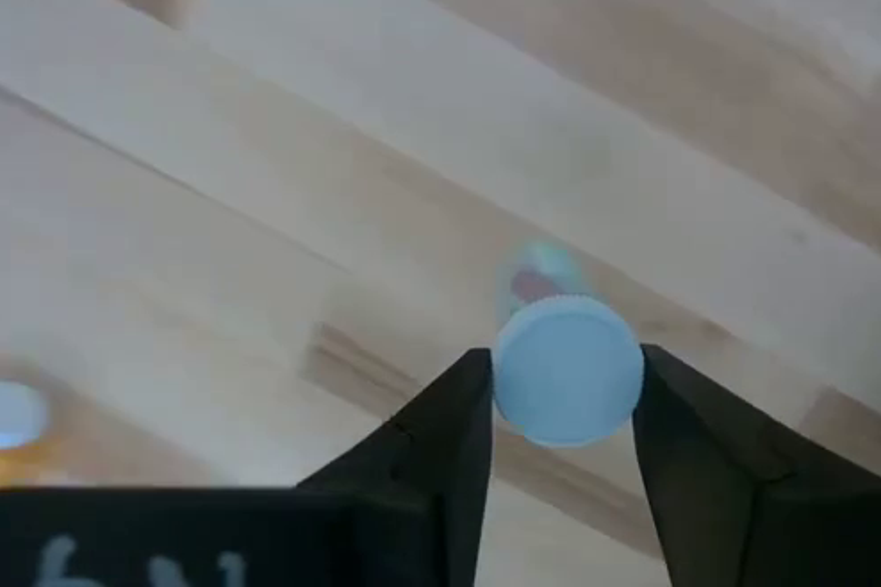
Jaw opening for the white cap at column 564, row 350? Tell me briefly. 1.0 inches
Checking: how far is the white cap at column 564, row 350 from my camera right now? Tell me briefly. About 3.9 inches from the camera.
